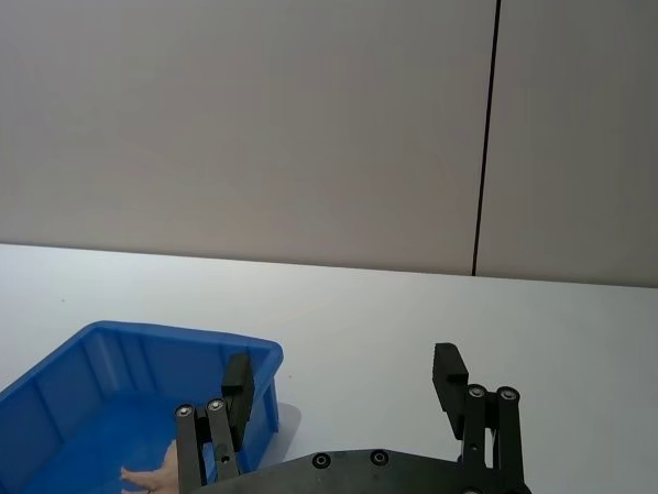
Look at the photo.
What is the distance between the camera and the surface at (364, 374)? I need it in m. 0.395 metres
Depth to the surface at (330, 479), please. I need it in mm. 112 millimetres
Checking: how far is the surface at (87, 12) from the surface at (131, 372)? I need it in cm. 42.2 centimetres
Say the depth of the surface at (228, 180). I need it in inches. 22.3 inches
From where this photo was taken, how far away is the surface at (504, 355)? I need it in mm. 405 millimetres
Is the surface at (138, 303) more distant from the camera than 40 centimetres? yes
